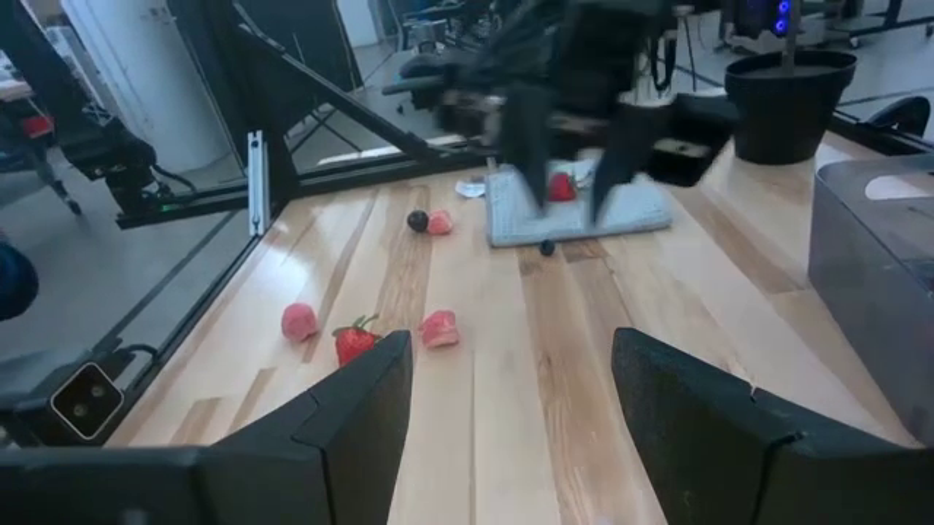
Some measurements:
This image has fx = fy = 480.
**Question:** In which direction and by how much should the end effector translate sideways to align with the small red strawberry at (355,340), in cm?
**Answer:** Left by 9.4 centimetres

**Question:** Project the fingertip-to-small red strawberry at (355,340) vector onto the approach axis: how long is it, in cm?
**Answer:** 21.5 centimetres

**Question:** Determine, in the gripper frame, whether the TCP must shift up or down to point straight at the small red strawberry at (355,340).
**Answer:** Down

